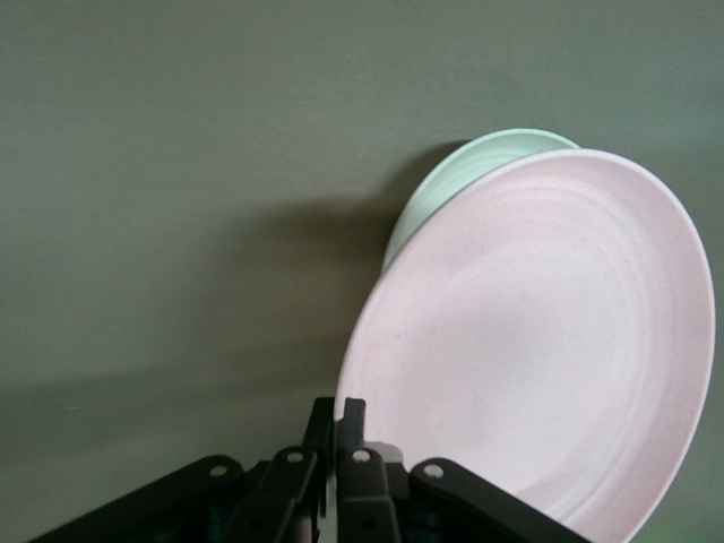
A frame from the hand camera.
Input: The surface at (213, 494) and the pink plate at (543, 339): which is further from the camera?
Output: The pink plate at (543, 339) is more distant.
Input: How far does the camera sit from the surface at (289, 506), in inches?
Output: About 3.6 in from the camera.
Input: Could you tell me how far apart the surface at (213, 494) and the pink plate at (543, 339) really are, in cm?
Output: Roughly 14.3 cm in a straight line.
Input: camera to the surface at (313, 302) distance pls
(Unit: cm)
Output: Depth: 25.9 cm.
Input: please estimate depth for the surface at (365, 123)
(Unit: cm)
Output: The camera is 25.1 cm from the surface at (365, 123).
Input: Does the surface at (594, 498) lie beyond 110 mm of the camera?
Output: yes
